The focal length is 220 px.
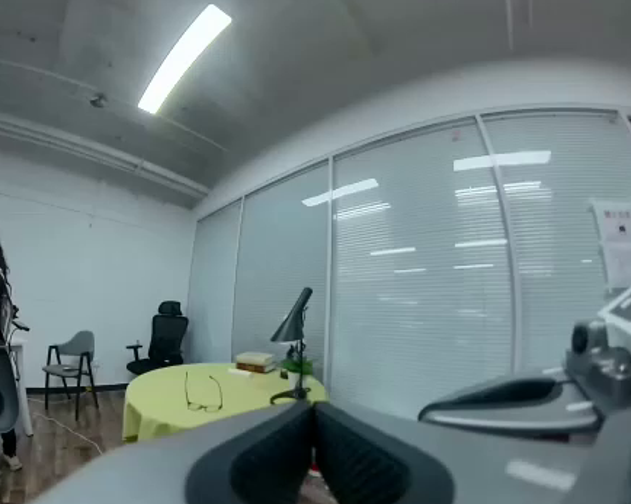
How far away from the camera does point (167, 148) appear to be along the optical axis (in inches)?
109.86

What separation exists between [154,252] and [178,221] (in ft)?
2.04

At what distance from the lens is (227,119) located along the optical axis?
2847 millimetres

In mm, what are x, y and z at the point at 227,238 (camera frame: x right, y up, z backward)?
(-1029, 174, -2484)

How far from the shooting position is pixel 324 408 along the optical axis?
0.09 metres

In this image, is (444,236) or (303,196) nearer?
(444,236)

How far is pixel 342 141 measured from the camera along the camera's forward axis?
183.1 cm

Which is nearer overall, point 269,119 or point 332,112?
point 332,112

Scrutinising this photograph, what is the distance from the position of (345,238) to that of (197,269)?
88.82 inches

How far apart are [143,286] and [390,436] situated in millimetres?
3334

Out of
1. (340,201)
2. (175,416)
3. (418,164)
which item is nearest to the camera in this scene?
(175,416)

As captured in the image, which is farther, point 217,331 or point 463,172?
point 217,331

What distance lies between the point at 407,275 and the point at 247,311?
4.756 feet

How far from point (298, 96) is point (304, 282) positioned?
2.22 m

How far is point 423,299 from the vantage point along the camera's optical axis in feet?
3.85

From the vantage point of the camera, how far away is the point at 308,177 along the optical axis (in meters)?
1.95

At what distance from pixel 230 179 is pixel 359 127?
5.904 feet

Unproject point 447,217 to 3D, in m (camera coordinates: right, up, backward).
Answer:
(0.784, 0.228, -1.229)

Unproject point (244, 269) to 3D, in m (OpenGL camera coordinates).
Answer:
(-0.710, -0.165, -2.139)

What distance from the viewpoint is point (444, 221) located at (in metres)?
1.23

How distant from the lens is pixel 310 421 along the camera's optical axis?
88 mm

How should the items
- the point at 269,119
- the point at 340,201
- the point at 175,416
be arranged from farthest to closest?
the point at 269,119, the point at 340,201, the point at 175,416

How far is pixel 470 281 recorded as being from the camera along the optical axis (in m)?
1.06
